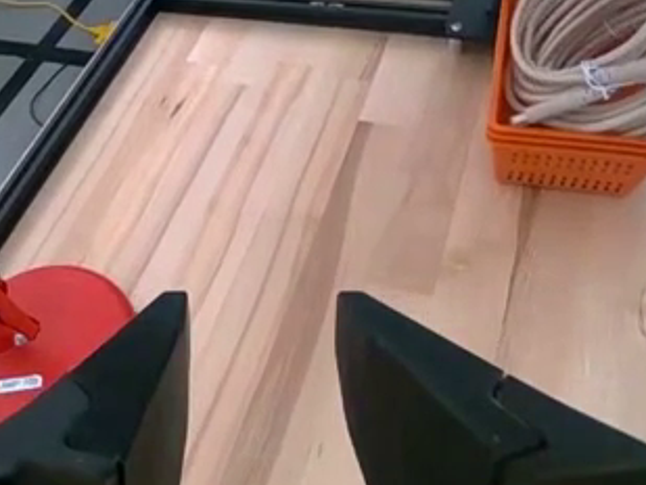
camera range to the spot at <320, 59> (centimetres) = 63.7
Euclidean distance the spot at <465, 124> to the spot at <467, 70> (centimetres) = 6.5
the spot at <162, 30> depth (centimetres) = 68.4
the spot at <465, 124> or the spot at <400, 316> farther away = spot at <465, 124>
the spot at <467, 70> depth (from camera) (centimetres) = 61.3
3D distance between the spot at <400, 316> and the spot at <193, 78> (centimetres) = 57.9
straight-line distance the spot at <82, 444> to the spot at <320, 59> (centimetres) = 60.7
